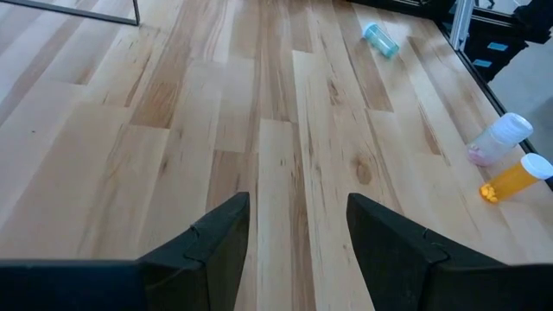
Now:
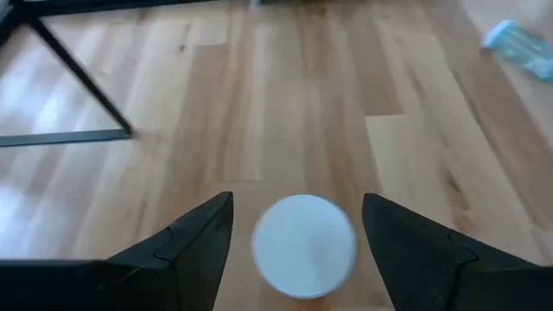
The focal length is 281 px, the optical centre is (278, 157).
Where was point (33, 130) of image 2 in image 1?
[53, 3]
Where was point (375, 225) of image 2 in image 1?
on the gripper
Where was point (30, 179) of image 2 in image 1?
[55, 29]
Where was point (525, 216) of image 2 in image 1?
[363, 102]
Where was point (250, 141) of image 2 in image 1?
[221, 45]
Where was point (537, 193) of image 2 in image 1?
[370, 96]
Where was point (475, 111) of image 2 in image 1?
[351, 61]
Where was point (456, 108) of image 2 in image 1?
[342, 57]
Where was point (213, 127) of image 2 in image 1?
[198, 33]
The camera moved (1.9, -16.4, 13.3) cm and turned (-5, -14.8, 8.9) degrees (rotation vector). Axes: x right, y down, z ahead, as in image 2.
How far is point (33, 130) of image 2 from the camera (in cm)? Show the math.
In image 1: (53, 3)
Lens distortion: small
Corrected for the turn = (53, 3) rotated by (5, 14.8, -8.9) degrees = (128, 25)
Disparity in y = 25 − 130 = -105 px
Pixels from centre = 25 − 157 = -132 px
Depth = (focal length × move down − pixels from centre × move ahead) / disparity = (281 × (-16.4) − (-132) × 13.3) / (-105) = (-4608.4 − (-1755.6)) / (-105) = -2852.8 / (-105) = 27.2 cm
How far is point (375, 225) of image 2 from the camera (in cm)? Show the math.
In image 1: it moves with the camera, so can't triangulate
Depth by eye ≈ 9.6 cm
